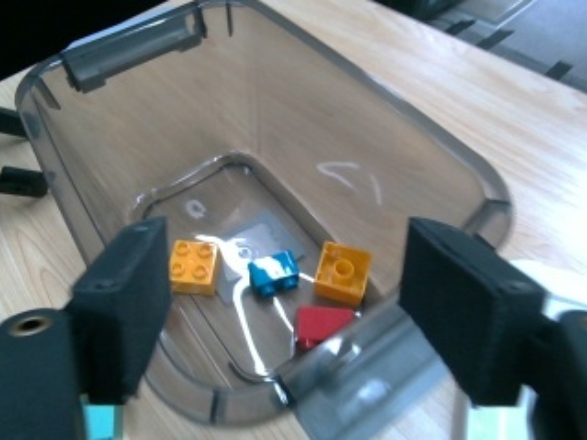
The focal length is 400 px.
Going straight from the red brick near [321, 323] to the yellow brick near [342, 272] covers 0.046 metres.
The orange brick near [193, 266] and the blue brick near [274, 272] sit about 0.055 metres from each other.
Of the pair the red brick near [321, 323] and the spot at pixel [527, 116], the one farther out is the spot at pixel [527, 116].
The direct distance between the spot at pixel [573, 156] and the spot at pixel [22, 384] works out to 0.418 metres.
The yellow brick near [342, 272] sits 0.270 metres from the camera.
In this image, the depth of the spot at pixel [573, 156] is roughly 0.360 metres.
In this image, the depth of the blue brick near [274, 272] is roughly 0.271 metres.
